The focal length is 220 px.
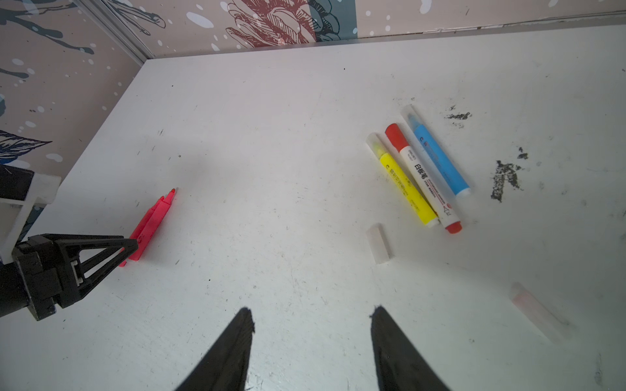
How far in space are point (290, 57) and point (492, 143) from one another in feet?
1.201

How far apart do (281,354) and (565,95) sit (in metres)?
0.424

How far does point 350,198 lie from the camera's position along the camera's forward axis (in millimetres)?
283

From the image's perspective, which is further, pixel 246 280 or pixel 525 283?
pixel 246 280

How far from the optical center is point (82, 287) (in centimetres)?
24.8

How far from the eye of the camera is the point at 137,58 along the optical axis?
642 mm

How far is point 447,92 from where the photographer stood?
30.0cm

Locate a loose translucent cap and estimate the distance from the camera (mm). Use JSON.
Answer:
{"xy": [378, 242], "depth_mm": 248}

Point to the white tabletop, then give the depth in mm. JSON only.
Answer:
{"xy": [271, 135], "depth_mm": 367}

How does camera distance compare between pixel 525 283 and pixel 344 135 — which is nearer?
pixel 525 283

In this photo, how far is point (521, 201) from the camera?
0.227 metres

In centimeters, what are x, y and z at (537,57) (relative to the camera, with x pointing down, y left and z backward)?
(-16.2, -29.0, -28.2)

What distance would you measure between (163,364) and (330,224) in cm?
26.5

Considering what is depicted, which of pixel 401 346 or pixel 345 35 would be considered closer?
pixel 401 346

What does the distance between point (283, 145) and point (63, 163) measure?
61.3 centimetres

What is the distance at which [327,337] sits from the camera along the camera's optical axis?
232mm

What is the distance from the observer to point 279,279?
0.271 meters

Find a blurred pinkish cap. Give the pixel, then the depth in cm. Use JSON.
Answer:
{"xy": [539, 311], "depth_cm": 19.2}

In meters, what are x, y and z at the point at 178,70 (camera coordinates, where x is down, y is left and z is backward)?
(-0.284, 0.332, -0.545)

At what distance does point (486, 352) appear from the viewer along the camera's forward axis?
192 mm
